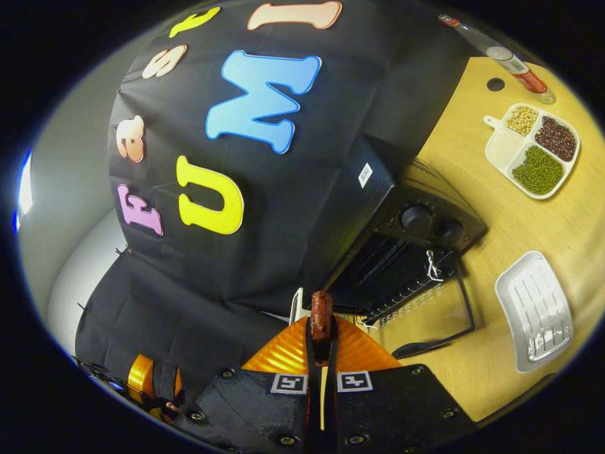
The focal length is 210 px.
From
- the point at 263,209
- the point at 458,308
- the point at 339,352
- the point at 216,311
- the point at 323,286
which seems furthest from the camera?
the point at 216,311

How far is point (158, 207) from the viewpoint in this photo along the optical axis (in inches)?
29.63

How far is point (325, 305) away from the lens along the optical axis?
0.119 metres

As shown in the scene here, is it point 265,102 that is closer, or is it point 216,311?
point 265,102

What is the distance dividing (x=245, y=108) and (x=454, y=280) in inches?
25.50

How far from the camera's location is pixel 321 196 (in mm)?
595

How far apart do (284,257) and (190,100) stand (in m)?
0.737

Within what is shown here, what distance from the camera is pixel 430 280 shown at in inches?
9.92

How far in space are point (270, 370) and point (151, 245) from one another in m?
1.179

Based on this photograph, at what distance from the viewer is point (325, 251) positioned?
362mm

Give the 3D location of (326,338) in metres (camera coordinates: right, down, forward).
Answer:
(0.013, 0.072, 0.099)

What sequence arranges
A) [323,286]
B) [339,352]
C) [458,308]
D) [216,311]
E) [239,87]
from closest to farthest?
[339,352], [458,308], [323,286], [239,87], [216,311]

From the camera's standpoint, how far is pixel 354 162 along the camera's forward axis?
0.328 metres

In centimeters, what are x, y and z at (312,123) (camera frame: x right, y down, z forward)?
(2.1, -30.3, 46.5)

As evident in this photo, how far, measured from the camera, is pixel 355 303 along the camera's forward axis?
40.5cm

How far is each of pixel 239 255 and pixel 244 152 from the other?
1.558ft

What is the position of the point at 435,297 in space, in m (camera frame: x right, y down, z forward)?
(0.211, 0.128, 0.257)

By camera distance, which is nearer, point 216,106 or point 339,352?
point 339,352

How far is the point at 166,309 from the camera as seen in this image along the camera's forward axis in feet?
3.240

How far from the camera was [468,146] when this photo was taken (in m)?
0.258

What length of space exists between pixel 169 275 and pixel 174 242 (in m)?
0.276

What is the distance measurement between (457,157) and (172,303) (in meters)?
1.445

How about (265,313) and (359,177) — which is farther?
(265,313)
